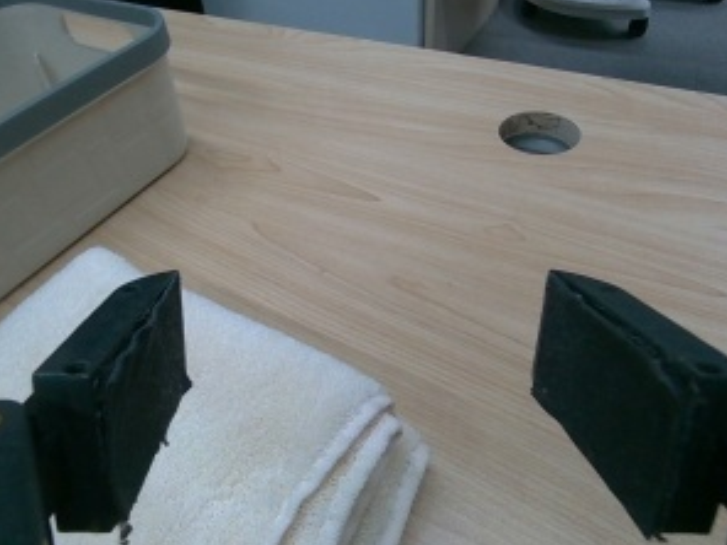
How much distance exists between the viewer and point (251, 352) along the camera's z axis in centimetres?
18.2

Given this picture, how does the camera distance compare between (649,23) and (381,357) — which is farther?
(649,23)

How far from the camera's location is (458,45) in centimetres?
164.0

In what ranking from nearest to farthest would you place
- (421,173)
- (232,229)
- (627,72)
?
(232,229), (421,173), (627,72)

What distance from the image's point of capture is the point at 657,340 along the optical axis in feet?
0.241

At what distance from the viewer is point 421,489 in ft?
0.658

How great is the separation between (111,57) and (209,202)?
9.6 cm

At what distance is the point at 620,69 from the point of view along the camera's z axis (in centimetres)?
152.4

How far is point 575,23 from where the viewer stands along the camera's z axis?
1.733 metres

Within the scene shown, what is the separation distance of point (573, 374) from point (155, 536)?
127mm

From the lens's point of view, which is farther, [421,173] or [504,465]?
[421,173]

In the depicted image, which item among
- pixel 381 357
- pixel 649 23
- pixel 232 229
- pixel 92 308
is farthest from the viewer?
pixel 649 23

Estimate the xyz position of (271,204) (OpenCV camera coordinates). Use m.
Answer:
(-0.056, -0.041, 0.318)

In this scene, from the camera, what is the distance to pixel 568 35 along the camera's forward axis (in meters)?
1.687

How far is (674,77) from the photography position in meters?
1.476

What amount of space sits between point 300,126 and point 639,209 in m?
0.219

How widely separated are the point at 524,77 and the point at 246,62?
0.227 meters

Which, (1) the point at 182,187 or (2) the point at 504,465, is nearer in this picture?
(2) the point at 504,465

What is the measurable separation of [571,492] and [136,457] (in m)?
0.175

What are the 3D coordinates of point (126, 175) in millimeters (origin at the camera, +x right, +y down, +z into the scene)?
(-145, -59, 313)

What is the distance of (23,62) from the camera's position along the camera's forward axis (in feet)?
1.297

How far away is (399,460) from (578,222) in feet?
0.579

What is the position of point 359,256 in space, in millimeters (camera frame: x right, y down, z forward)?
(-2, -9, 285)
